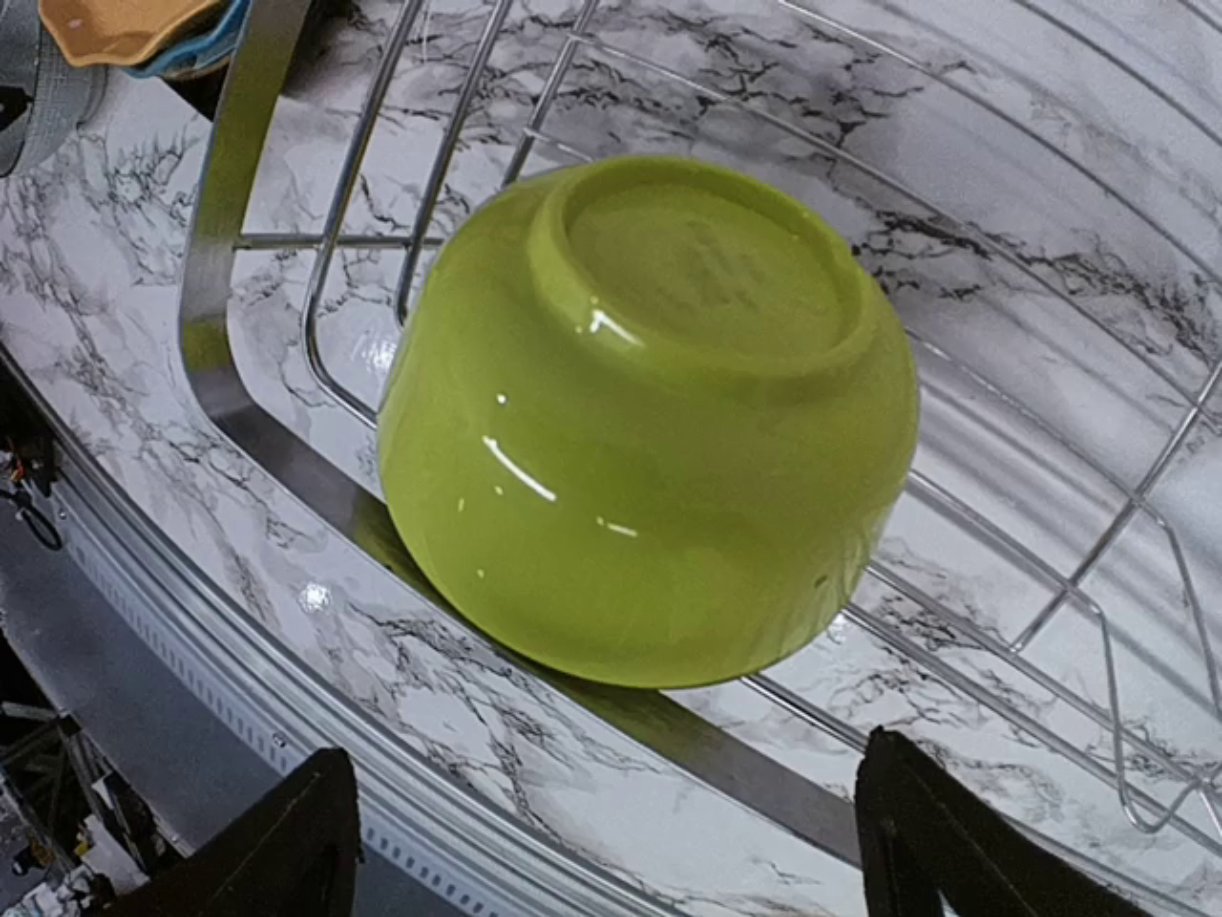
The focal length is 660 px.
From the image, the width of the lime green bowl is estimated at 8.4 centimeters.
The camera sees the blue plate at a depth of 17.5 centimeters.
